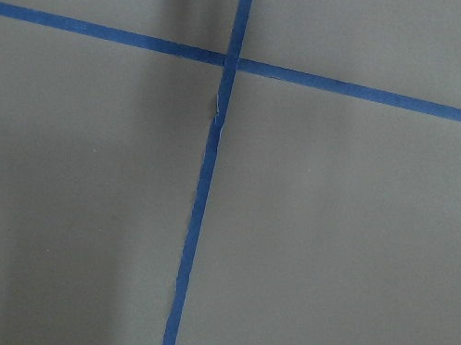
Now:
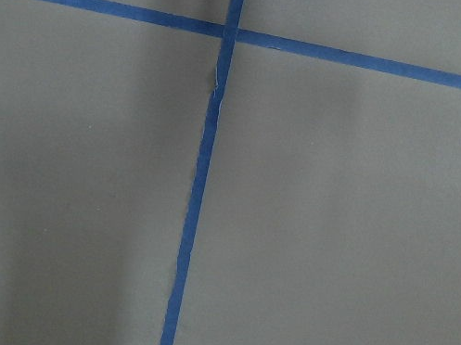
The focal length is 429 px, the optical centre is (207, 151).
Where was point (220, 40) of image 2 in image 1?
[221, 68]
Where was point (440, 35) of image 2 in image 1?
[432, 68]
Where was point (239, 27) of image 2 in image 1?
[240, 56]
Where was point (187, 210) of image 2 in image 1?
[187, 233]
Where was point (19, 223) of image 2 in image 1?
[22, 243]
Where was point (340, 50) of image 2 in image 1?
[337, 81]
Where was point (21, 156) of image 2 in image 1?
[26, 177]
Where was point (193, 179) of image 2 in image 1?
[193, 202]
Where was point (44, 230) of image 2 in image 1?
[47, 250]
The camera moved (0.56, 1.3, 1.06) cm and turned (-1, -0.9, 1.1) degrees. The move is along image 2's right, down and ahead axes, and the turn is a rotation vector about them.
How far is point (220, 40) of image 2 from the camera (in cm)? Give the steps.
Same point in image 1: (221, 68)
Lens distortion: small
Corrected for the turn = (221, 68) rotated by (1, 0.9, -1.1) degrees = (226, 60)
Disparity in y = 60 - 40 = 20 px
Pixels from centre = 60 - 151 = -91 px
Depth = (focal length · move down - pixels from centre · move ahead) / disparity = (429 · 1.3 - (-91) · 1.06) / 20 = (557.7 - (-96.46)) / 20 = 654.16 / 20 = 32.7 cm
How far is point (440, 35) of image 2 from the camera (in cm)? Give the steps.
Same point in image 1: (432, 68)
Lens distortion: small
Corrected for the turn = (432, 68) rotated by (1, 0.9, -1.1) degrees = (440, 55)
Disparity in y = 55 - 35 = 20 px
Pixels from centre = 55 - 151 = -96 px
Depth = (focal length · move down - pixels from centre · move ahead) / disparity = (429 · 1.3 - (-96) · 1.06) / 20 = (557.7 - (-101.76)) / 20 = 659.46 / 20 = 33.0 cm
